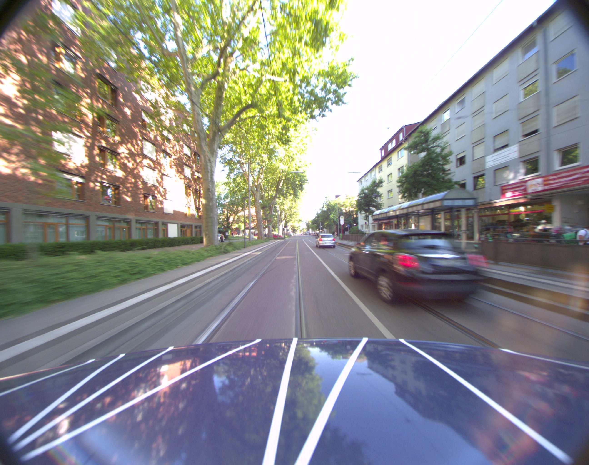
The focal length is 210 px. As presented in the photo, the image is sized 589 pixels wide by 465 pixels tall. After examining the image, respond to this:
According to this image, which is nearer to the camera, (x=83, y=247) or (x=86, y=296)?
(x=86, y=296)

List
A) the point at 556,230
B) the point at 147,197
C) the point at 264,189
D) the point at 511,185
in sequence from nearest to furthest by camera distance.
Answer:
the point at 556,230, the point at 511,185, the point at 147,197, the point at 264,189

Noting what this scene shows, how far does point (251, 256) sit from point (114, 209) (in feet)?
51.4

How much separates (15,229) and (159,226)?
1272 centimetres

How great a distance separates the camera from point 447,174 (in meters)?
18.3

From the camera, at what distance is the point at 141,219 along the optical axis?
71.8 ft

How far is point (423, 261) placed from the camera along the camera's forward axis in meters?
3.38

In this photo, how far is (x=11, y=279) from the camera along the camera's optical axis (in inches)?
158

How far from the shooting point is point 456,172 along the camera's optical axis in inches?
833

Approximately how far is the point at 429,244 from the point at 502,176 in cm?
1978

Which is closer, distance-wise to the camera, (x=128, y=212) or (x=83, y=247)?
(x=83, y=247)

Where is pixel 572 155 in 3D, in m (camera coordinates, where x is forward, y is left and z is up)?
(14.76, -19.72, 5.66)

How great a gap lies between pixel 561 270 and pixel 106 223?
2725cm

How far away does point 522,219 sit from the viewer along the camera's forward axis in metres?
22.7

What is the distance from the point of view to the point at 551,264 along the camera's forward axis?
5.89m

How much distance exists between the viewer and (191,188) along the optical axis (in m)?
32.6

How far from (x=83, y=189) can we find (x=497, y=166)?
108 ft

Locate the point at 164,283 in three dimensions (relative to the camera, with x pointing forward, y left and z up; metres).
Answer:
(6.04, 3.82, -1.40)

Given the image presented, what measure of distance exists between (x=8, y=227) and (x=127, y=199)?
881 cm

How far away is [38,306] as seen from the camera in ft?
12.4

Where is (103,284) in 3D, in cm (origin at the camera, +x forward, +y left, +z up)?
(484, 450, -116)

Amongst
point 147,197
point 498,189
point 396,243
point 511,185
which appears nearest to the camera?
point 396,243

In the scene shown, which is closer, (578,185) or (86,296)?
(86,296)
